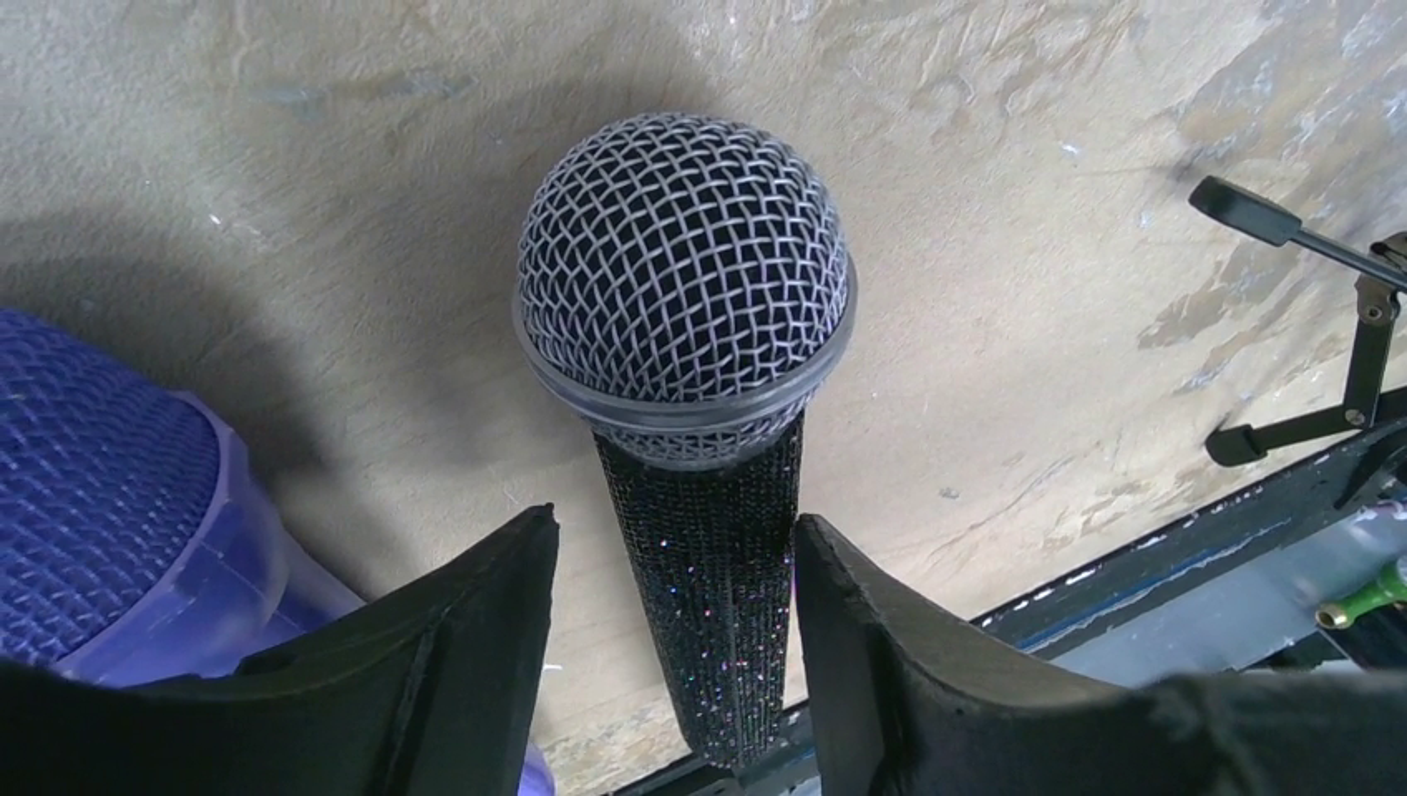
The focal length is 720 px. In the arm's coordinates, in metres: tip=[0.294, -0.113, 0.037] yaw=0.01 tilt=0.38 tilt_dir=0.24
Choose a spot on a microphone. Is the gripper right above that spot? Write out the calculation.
Microphone: at (686, 299)
Going straight down, the gripper lands at: (676, 521)
Gap right in the image ~ -0.003 m
Gap up in the image ~ 0.070 m
Image right, in the arm's axes = (cos(yaw), sin(yaw)) = (cos(0.01), sin(0.01)) = (1.000, 0.010)
Image up, in the arm's axes = (-sin(yaw), cos(yaw)) = (-0.010, 1.000)
Move = gap right * image right + gap up * image up = -0.003 * (1.000, 0.010) + 0.070 * (-0.010, 1.000) = (-0.004, 0.070) m
New position = tip + move = (0.294, -0.113) + (-0.004, 0.070) = (0.290, -0.043) m
Length of the move = sqrt((-0.004)**2 + 0.070**2) = 0.070 m
Lined up (within 0.02 m)? 0.070 >= 0.02, so no
